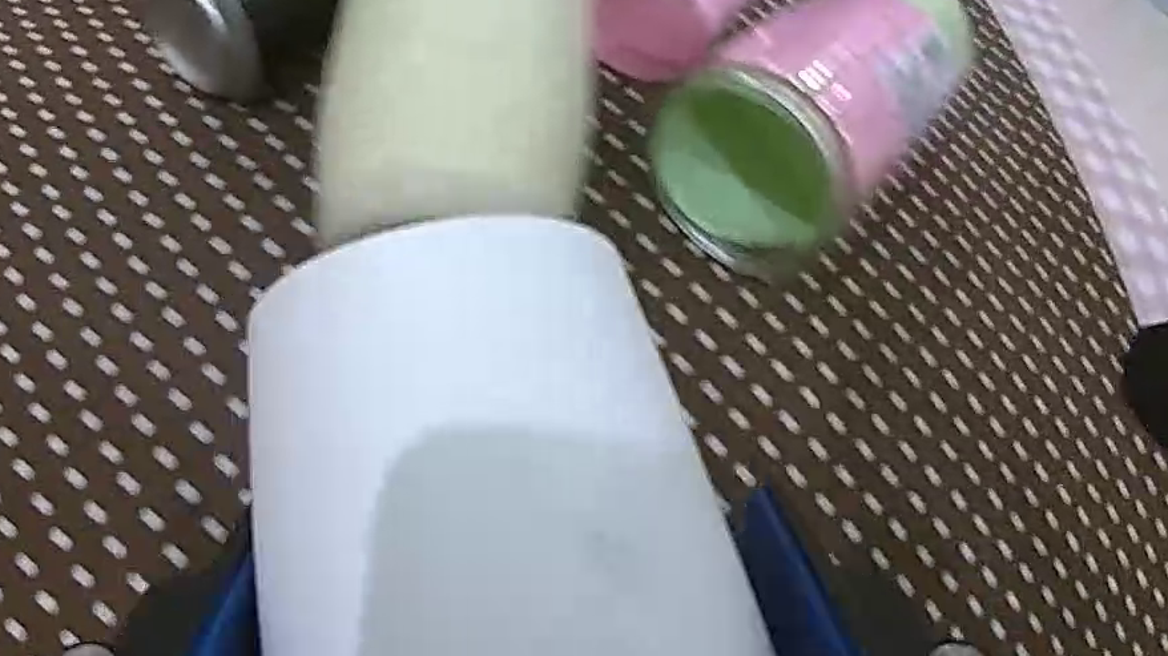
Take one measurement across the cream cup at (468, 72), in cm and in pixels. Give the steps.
True span ~ 7.4 cm
Edges: (322, 70), (596, 75)
Span in pixels = sqrt((596 - 322)**2 + (75 - 70)**2) = 274 px
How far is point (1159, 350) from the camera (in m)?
0.107
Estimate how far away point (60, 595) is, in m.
0.168
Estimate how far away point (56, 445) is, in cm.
19.1
